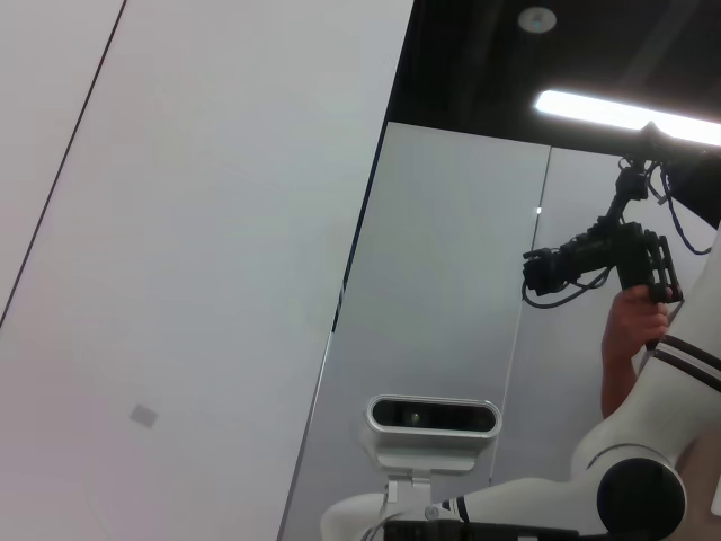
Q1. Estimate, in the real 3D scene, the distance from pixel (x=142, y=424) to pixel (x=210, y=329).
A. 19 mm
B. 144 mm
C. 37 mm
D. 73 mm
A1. B

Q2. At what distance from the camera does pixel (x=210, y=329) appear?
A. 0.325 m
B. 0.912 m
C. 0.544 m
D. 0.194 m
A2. B

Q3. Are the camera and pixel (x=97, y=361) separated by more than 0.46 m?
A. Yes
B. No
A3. A

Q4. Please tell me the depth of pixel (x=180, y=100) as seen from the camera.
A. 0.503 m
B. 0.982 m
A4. B

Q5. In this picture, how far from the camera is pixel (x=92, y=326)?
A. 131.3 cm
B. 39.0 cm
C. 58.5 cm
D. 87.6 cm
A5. D

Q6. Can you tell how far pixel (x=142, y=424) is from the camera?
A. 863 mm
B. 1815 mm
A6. A

